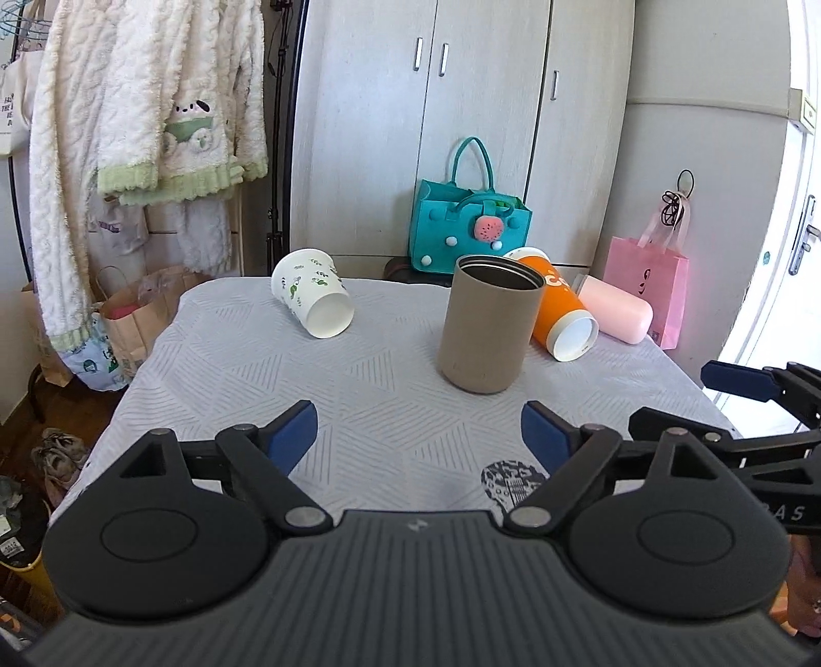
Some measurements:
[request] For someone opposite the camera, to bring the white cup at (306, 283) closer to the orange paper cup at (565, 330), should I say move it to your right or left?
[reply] Left
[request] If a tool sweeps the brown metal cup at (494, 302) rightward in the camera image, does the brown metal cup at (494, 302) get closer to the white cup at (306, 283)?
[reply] No
